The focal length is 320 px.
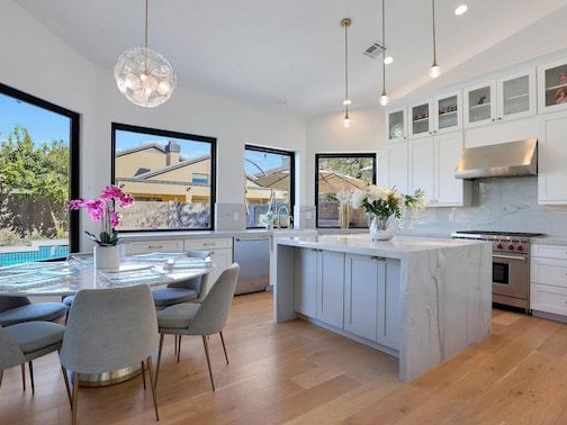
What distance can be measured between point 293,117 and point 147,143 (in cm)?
233

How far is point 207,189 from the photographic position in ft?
15.7

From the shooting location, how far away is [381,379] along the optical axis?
6.77 feet

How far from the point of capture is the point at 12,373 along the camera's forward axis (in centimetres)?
229

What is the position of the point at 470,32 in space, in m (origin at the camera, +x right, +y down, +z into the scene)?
(2.24, -2.15, 3.69)

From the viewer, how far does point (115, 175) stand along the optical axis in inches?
161

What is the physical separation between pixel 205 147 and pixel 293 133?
1505mm

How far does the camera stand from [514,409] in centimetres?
169

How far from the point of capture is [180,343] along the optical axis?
2607 millimetres

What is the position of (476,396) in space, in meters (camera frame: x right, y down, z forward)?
(1.17, 1.12, 1.83)

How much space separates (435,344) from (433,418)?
0.67 metres

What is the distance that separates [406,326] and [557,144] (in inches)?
110

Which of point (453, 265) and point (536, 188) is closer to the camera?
point (453, 265)

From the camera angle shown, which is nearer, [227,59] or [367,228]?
[227,59]

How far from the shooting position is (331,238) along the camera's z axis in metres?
3.06

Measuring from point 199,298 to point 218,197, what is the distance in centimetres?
219

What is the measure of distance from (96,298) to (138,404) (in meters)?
0.81

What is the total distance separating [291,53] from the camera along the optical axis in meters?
3.67

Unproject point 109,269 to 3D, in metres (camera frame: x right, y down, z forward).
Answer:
(-1.19, 0.40, 2.27)

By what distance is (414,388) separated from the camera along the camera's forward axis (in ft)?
6.37

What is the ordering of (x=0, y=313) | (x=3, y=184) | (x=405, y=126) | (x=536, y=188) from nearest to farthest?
(x=0, y=313) → (x=3, y=184) → (x=536, y=188) → (x=405, y=126)

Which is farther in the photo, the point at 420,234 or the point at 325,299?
the point at 420,234

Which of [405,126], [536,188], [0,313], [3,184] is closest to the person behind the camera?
[0,313]
